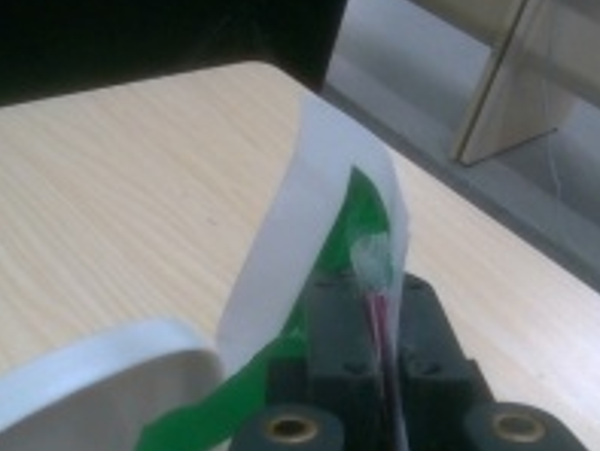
Input: camera to the plastic bag seen at column 385, row 412 distance pls
Output: About 8.1 centimeters
Input: Find the depth of pixel column 357, row 62.
Output: About 233.3 centimeters
Input: Where along the depth axis is pixel column 202, row 92, counting from the camera?
Output: About 59.1 centimeters
